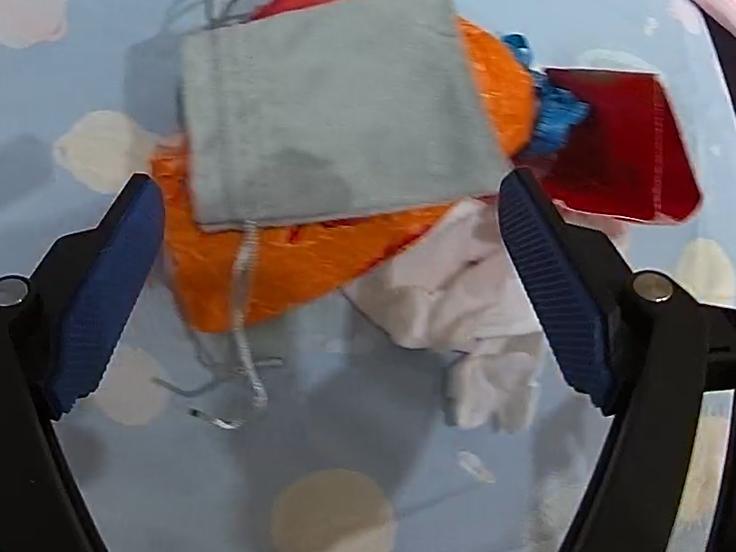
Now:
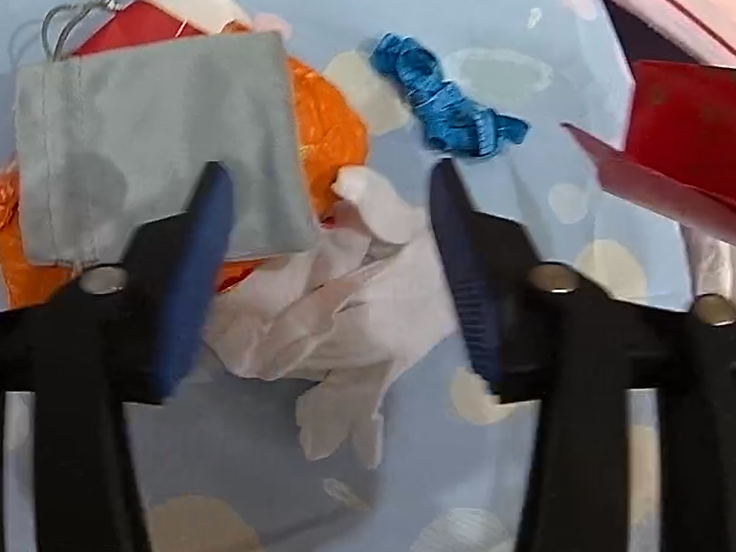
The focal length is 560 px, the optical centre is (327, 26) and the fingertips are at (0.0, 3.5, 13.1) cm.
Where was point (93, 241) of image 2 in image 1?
[267, 207]
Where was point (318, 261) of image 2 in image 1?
[484, 232]
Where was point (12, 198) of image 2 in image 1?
[181, 158]
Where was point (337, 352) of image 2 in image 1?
[503, 320]
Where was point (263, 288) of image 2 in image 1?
[429, 258]
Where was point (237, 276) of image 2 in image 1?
[401, 245]
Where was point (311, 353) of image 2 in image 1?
[481, 321]
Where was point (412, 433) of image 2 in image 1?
[555, 404]
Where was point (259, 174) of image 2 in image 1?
[443, 138]
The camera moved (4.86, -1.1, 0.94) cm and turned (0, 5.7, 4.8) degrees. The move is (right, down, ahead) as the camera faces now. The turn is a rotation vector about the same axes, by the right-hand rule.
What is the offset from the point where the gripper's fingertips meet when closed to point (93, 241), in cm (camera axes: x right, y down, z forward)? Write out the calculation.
Match in image 1: (267, 207)
Lens distortion: too large to triangulate
Depth ≈ 14.6 cm
Right of the camera ≈ -6.9 cm
Down from the camera ≈ 6.3 cm
Offset = (right, down, depth) − fingertips = (-6.9, 6.3, 14.6) − (0.0, 3.5, 13.1) = (-6.9, 2.8, 1.5) cm
Would closing now pinch that exact spot? no
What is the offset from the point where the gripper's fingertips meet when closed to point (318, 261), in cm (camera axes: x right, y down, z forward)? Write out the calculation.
Match in image 1: (484, 232)
Lens distortion: too large to triangulate
Depth ≈ 19.3 cm
Right of the camera ≈ -0.3 cm
Down from the camera ≈ 8.6 cm
Offset = (right, down, depth) − fingertips = (-0.3, 8.6, 19.3) − (0.0, 3.5, 13.1) = (-0.3, 5.1, 6.2) cm
Would closing now pinch that exact spot? no
